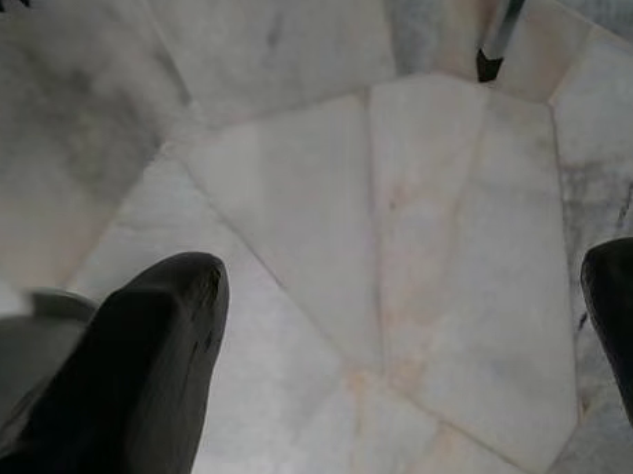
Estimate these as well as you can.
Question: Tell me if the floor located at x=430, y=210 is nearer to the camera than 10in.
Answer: nope

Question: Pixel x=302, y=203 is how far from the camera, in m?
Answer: Roughly 0.656m from the viewpoint.

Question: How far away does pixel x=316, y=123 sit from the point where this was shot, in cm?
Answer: Maybe 65.1cm.

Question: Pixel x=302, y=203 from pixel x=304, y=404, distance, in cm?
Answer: I'd say 24.5cm.

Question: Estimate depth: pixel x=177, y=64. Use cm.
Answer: Maybe 62.3cm.

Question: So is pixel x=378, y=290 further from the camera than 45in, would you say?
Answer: nope

